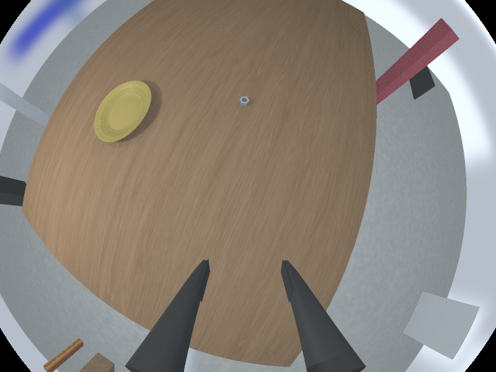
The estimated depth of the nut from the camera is 14.7 inches.
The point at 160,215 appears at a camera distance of 12.9 inches.
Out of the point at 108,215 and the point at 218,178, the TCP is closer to the point at 218,178.
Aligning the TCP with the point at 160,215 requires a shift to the left.
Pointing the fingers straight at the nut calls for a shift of 0.1 inches left and 9.0 inches up.
